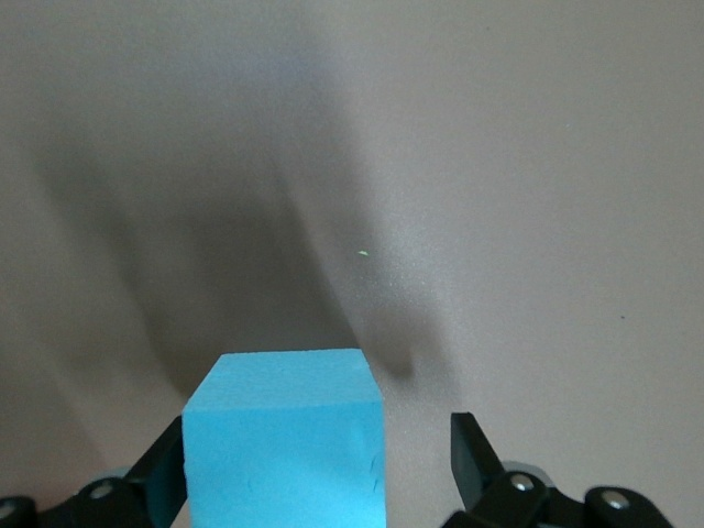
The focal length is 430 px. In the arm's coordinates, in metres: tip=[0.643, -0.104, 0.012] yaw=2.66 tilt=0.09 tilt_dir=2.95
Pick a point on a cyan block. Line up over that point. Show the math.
Cyan block: at (284, 440)
Spot straight below the gripper: (326, 420)
Gap right in the picture ~ -0.012 m
Gap up in the picture ~ 0.016 m (measured parallel to the ground, though from here the point appears below the landing spot)
Picture right, in the arm's axes = (cos(yaw), sin(yaw)) = (cos(2.66), sin(2.66)) = (-0.886, 0.463)
Picture up, in the arm's axes = (-sin(yaw), cos(yaw)) = (-0.463, -0.886)
Move = gap right * picture right + gap up * picture up = -0.012 * (-0.886, 0.463) + 0.016 * (-0.463, -0.886) = (0.003, -0.020) m
New position = tip + move = (0.643, -0.104) + (0.003, -0.020) = (0.646, -0.124) m
Distance to move = sqrt(0.003**2 + (-0.020)**2) = 0.02022 m
Lined up before moving (within 0.02 m)? 0.02022 >= 0.02, so no
